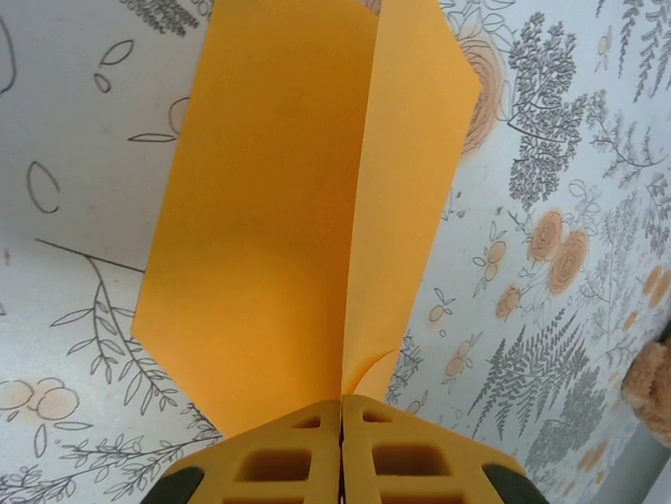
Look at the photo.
I want the depth gap: how far behind the point at <117, 390> is the point at <584, 214>? Tell me briefly.
The point at <584, 214> sits deeper in the scene than the point at <117, 390>, by 5.1 inches.

More than 2 inches between the camera and the point at <142, 474>?
yep

The point at <3, 259> is less than 2 inches from camera, true?
nope

